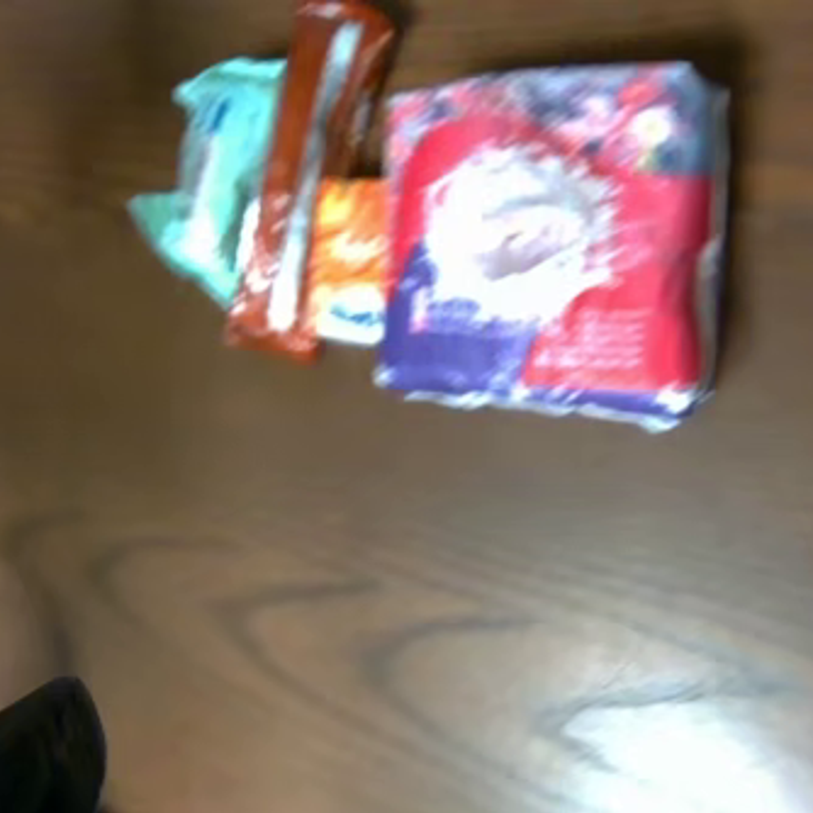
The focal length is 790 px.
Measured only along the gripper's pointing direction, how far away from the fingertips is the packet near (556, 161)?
About 22.1 cm.

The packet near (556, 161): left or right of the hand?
Right.

